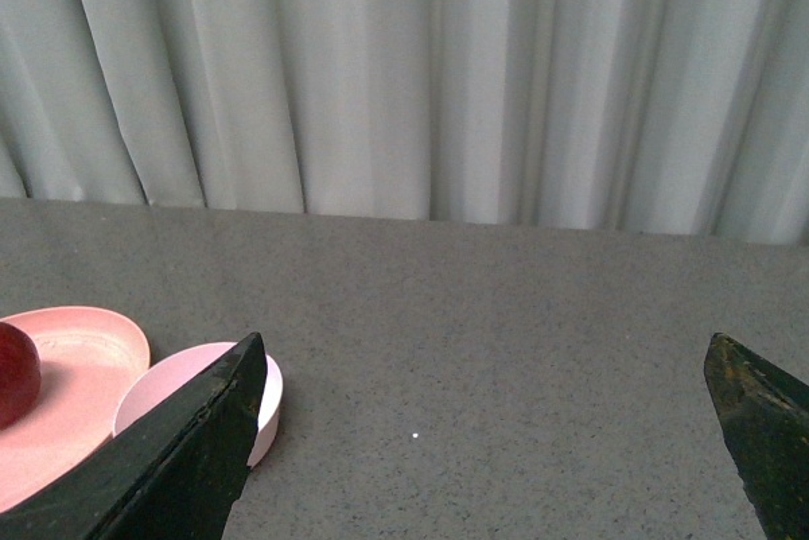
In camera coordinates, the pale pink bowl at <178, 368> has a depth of 44.2 cm.
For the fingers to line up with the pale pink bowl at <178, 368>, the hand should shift 21.9 cm to the left.
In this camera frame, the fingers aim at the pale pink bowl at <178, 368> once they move down.
